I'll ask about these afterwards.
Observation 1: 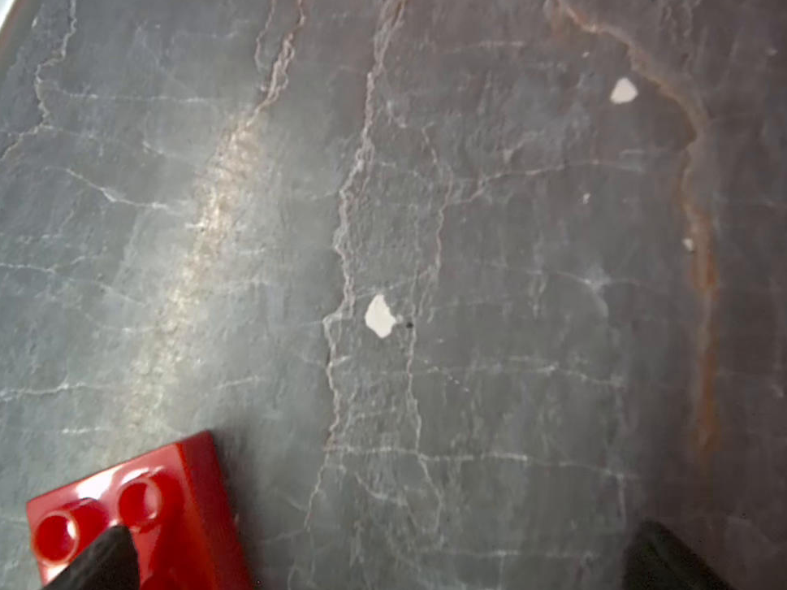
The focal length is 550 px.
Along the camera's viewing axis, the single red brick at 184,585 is 10.3cm out.
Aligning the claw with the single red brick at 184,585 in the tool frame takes 3.4cm to the left and 1.2cm down.
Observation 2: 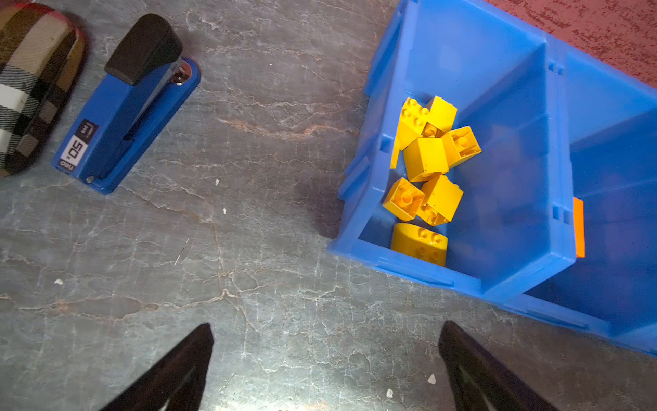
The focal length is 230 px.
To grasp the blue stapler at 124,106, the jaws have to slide left.
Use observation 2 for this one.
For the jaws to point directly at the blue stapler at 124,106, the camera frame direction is up.
